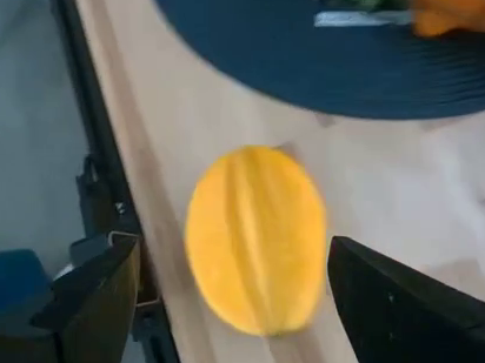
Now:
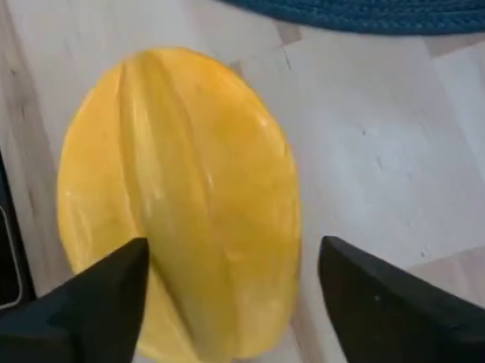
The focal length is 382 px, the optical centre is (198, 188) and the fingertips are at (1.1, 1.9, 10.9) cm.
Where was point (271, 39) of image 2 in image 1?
[314, 124]
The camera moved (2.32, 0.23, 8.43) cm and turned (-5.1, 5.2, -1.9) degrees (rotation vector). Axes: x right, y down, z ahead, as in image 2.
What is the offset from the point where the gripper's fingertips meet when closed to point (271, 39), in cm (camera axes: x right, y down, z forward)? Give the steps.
In image 1: (314, 124)
Lens distortion: small
With the camera's turn undone = (314, 124) rotated by (5.1, -5.2, 1.9) degrees = (281, 94)
Shift in y = 94 - 39 = 55 px
Pixels from centre = 94 - 188 = -94 px
Depth = (focal length * move down - pixels from centre * move ahead) / shift = (382 * 0.23 - (-94) * 8.43) / 55 = (87.86 - (-792.42)) / 55 = 880.28 / 55 = 16.0 cm
Right of the camera = (x - centre x) * depth / focal length = (271 - 198) * 16.0 / 382 = 3.1 cm
Down from the camera = (y - centre y) * depth / focal length = (39 - 188) * 16.0 / 382 = -6.2 cm
From the fingertips = (right, down, depth) - fingertips = (3.1, -6.2, 16.0) - (1.1, 1.9, 10.9) = (2.0, -8.1, 5.1) cm
Between the fingers? no
